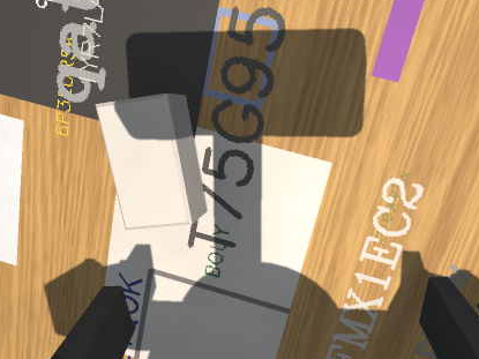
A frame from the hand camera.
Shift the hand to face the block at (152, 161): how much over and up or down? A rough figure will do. 4cm left, then 4cm up
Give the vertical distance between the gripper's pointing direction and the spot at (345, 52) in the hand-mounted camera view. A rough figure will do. 7cm up
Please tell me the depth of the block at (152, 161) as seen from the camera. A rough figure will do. roughly 11cm
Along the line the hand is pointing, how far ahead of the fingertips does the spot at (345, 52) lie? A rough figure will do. roughly 4cm
